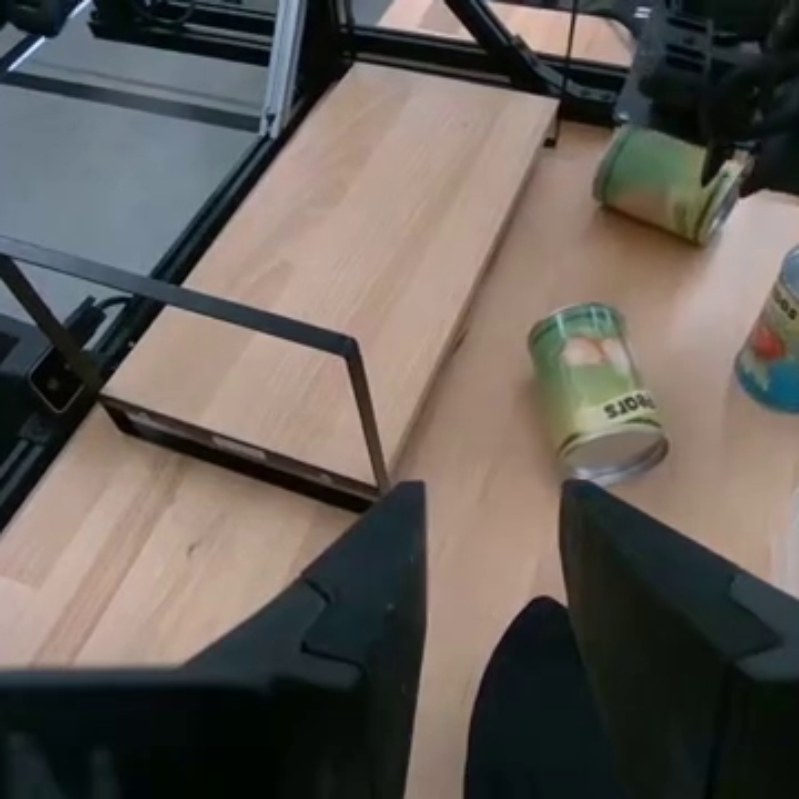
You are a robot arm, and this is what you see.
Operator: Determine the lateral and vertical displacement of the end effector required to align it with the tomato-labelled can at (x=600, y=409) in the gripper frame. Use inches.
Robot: Go 3.4 inches right and 3.8 inches down.
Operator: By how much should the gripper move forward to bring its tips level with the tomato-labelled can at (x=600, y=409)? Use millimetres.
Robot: 294 millimetres more.
